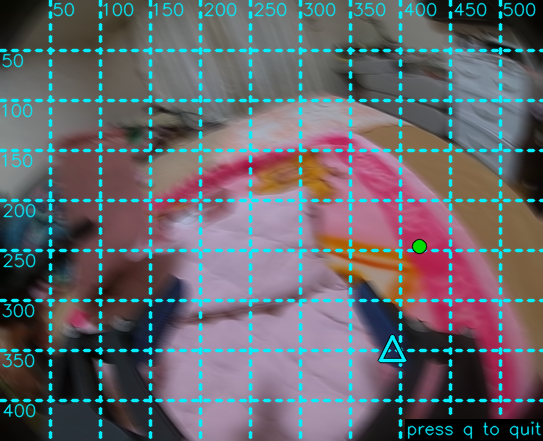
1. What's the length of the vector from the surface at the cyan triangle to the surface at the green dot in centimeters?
About 24.0cm
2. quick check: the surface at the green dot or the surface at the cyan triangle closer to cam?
The surface at the cyan triangle
